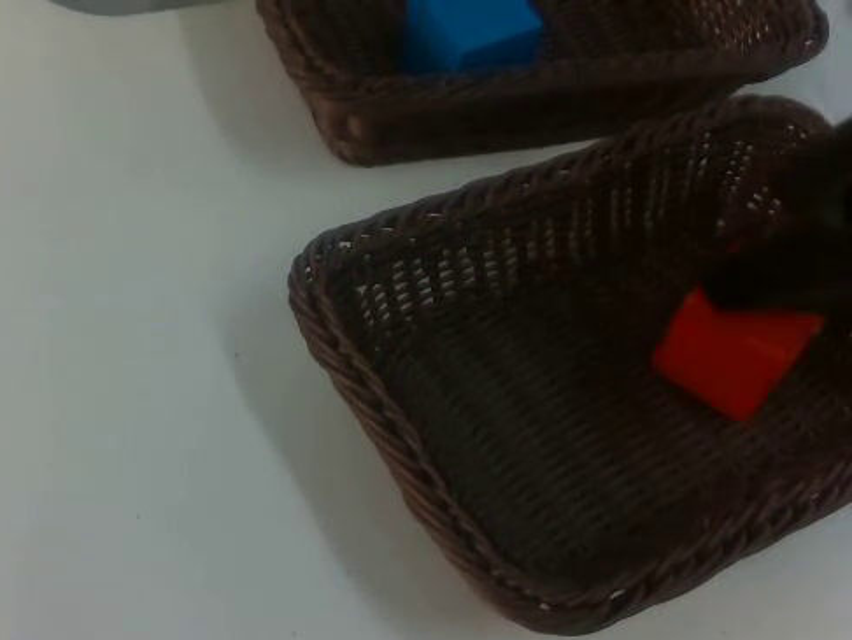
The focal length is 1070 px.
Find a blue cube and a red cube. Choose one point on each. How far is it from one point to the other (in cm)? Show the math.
Blue cube: at (453, 35), depth ~ 51.9 cm
Red cube: at (730, 358), depth ~ 45.6 cm
Offset in the image plane ~ 19.2 cm
Depth offset = 51.9 - 45.6 = 6.3 cm
Distance = sqrt(offset in the image plane**2 + depth offset**2) = sqrt(19.2**2 + 6.3**2) = 20.2 cm
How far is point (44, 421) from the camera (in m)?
0.46
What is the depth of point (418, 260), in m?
0.47
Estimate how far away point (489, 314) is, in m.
0.49
